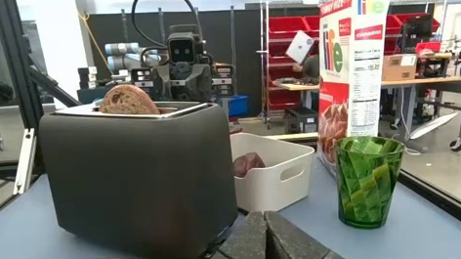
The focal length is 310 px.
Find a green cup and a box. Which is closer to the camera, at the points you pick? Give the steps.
Green cup: at (369, 155), depth ≈ 38.8 cm
Box: at (399, 64), depth ≈ 296.3 cm
Compare the depths: 38.8 < 296.3
Closer: green cup
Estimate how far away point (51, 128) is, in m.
0.387
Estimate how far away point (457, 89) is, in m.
3.070
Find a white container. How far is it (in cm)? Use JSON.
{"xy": [273, 187], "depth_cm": 46.0}
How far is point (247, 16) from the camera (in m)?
4.155
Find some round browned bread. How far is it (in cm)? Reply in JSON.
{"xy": [126, 99], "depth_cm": 35.5}
